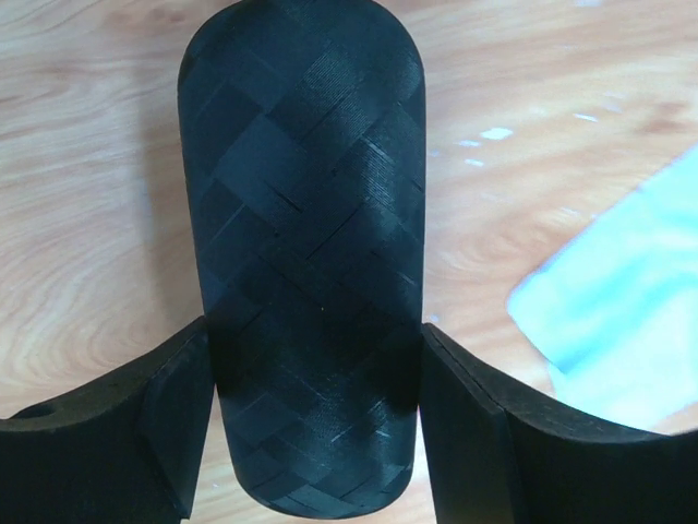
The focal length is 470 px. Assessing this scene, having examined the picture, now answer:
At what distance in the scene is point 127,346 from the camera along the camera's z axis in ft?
0.570

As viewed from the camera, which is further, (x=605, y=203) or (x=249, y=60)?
(x=605, y=203)

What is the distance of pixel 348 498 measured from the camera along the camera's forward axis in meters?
0.147

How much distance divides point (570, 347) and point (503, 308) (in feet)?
0.150

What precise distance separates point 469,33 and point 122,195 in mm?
131

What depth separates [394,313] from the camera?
5.04 inches

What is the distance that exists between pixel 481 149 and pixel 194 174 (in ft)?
0.370

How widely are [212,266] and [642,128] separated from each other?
0.594ft

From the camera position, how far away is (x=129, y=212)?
157 mm

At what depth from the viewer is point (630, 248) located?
0.217 metres

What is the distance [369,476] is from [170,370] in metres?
0.079

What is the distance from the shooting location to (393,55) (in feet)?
0.358

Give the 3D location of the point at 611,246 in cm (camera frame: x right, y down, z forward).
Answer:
(11.6, -0.7, 21.4)

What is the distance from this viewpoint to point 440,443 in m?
0.119

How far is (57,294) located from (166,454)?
0.098 metres

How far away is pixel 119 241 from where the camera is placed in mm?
159

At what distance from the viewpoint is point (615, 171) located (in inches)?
7.92

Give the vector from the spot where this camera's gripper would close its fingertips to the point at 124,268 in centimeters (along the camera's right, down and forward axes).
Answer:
(-7.0, -1.8, 1.4)

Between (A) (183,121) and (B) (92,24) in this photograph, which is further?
(B) (92,24)

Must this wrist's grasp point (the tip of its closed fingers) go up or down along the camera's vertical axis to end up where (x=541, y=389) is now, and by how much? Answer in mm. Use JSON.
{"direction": "down", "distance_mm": 43}

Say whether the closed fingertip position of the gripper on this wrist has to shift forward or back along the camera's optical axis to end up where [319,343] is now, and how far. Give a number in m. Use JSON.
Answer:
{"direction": "back", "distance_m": 0.023}

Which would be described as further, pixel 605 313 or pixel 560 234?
pixel 605 313

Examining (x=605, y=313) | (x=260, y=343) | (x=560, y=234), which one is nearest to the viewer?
(x=260, y=343)

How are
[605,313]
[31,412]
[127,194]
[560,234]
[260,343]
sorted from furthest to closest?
[605,313] → [560,234] → [127,194] → [260,343] → [31,412]

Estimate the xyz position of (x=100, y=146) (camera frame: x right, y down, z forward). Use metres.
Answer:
(-0.080, -0.037, 0.147)

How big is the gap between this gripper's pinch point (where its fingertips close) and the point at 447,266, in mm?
72

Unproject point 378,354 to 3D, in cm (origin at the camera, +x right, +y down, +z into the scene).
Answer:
(0.8, 2.5, 13.0)
